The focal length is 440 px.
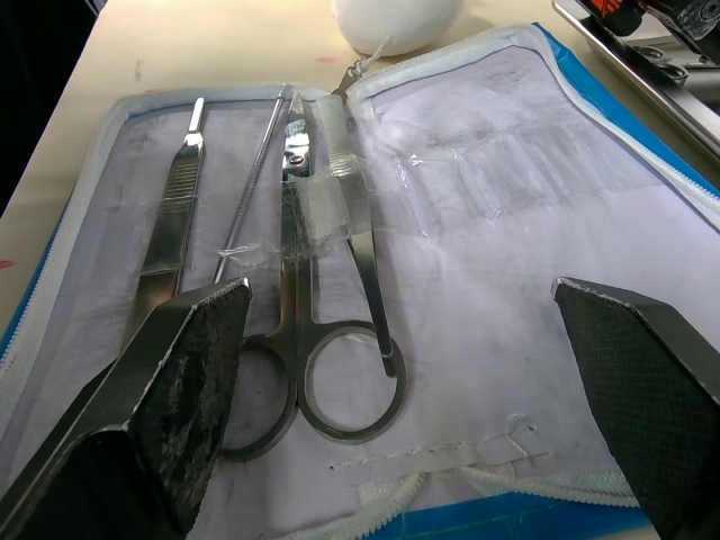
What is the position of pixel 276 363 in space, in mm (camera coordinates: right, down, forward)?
(-19, 22, 99)

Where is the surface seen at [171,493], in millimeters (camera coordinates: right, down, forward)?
(-26, 32, 61)

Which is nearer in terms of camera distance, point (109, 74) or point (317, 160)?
point (317, 160)

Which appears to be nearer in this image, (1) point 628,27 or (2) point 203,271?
(2) point 203,271

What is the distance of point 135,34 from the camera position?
0.236 meters

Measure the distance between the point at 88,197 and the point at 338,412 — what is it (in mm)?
100

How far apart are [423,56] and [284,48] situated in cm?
7.7

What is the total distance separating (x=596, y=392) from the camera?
8.1cm

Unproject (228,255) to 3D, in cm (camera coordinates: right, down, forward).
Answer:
(-3.5, -0.2, 11.7)

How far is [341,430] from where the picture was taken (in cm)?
8.8

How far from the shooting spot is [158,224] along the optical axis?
0.125 meters

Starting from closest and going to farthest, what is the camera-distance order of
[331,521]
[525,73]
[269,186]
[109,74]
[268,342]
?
[331,521]
[268,342]
[269,186]
[525,73]
[109,74]

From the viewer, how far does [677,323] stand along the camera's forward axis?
0.068m

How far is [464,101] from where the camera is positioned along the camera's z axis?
6.13 inches

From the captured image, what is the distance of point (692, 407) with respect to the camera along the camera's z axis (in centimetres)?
5.9

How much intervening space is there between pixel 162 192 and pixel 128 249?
2.3 cm

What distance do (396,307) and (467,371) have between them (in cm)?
2.2

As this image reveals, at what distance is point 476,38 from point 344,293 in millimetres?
129

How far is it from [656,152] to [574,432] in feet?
0.335

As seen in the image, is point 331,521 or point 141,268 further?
point 141,268

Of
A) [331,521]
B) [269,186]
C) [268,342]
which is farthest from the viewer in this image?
[269,186]

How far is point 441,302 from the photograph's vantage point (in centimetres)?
10.6

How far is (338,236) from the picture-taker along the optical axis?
11.9 centimetres
